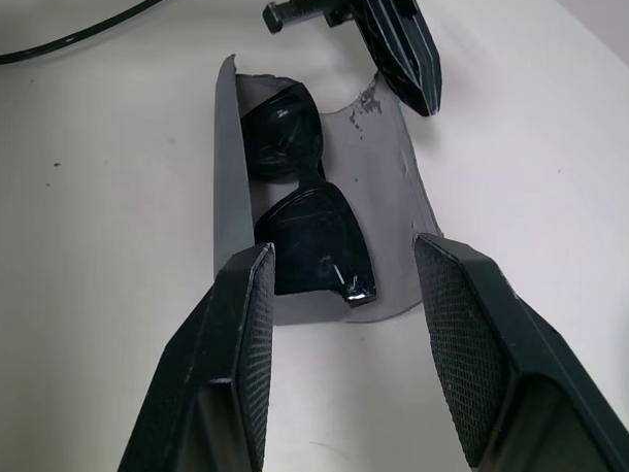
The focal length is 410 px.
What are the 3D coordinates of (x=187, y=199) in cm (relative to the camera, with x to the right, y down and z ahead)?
(-6.9, -2.0, 21.7)

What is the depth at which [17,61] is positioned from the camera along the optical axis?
0.778 feet

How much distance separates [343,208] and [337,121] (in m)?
0.091

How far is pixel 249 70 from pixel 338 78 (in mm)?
66

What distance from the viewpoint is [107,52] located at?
259 mm

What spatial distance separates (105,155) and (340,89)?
0.164m

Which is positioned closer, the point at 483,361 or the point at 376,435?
the point at 483,361

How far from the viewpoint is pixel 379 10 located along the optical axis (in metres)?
0.212

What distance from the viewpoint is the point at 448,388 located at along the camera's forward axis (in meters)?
0.084

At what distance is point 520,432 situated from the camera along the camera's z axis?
2.45 inches

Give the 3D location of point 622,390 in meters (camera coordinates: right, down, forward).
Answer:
(0.161, 0.081, 0.214)

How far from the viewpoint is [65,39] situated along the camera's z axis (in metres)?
0.251

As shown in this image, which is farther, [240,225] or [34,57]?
[34,57]

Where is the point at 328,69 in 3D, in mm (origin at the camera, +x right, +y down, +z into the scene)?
(10, -124, 298)

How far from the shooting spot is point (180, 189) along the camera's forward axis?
219 mm

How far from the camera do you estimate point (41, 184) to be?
0.202 m

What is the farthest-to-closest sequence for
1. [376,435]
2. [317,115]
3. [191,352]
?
[317,115] → [376,435] → [191,352]

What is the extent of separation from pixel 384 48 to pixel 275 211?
0.108 m

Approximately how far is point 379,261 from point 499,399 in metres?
0.164

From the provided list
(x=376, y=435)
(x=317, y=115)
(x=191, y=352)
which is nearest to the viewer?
(x=191, y=352)

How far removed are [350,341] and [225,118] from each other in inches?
5.25

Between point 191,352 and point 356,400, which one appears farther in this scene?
point 356,400

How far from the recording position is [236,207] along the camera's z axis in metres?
0.188
